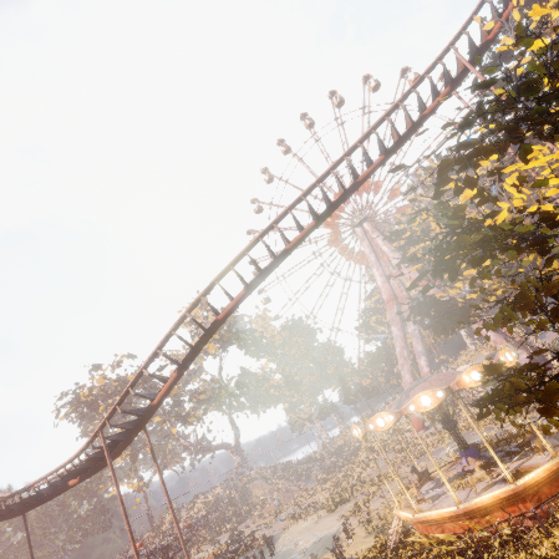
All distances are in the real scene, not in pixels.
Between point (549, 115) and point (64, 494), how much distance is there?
3497 inches

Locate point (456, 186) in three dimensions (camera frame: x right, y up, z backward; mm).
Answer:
(1773, 955, -4227)

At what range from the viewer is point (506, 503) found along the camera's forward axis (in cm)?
1442

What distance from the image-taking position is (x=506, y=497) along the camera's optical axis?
14202 mm

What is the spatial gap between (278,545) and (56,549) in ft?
204

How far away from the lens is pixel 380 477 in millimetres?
32972

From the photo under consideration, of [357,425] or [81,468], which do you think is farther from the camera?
[81,468]

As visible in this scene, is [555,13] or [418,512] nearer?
[418,512]

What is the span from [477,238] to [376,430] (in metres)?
13.9

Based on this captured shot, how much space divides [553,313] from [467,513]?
1358 centimetres

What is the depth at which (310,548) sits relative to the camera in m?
24.2

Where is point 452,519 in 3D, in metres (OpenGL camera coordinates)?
(6.12, -8.62, -14.98)

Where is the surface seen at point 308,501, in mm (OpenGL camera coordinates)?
(2782, -23146, -42243)

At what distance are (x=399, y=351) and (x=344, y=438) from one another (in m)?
37.3

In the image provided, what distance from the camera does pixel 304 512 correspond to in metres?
37.2

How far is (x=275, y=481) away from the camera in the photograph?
56037 mm

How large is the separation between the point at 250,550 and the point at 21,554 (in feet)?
211

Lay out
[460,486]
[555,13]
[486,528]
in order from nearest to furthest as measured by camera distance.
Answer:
1. [486,528]
2. [460,486]
3. [555,13]

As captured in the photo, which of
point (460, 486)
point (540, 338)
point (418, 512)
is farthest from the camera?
point (540, 338)

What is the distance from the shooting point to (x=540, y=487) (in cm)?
1449

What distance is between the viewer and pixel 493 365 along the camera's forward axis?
13.9ft

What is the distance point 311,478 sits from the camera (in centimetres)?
5411

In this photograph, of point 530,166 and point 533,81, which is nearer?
point 533,81
